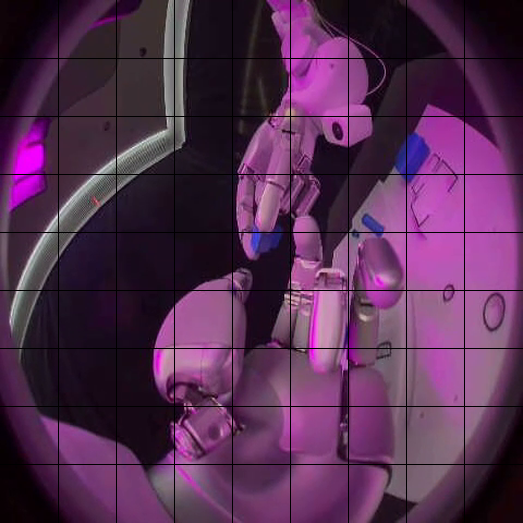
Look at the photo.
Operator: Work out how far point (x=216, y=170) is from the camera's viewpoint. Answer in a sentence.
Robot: From the look of it, point (x=216, y=170) is 1169 millimetres from the camera.
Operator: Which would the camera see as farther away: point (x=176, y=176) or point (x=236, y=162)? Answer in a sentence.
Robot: Of point (x=176, y=176) and point (x=236, y=162), the more remote from the camera is point (x=236, y=162).
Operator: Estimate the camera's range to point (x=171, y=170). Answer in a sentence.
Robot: From the viewpoint of this photo, point (x=171, y=170) is 1109 millimetres away.
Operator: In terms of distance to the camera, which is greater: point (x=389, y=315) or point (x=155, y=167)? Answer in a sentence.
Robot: Comparing point (x=155, y=167) and point (x=389, y=315), the more distant object is point (x=155, y=167).
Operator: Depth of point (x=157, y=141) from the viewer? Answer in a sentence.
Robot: From the look of it, point (x=157, y=141) is 1108 millimetres from the camera.
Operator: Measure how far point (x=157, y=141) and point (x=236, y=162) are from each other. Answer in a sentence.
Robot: Point (x=157, y=141) and point (x=236, y=162) are 906 millimetres apart.
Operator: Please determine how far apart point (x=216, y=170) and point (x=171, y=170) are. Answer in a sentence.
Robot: The distance of point (x=216, y=170) from point (x=171, y=170) is about 441 millimetres.
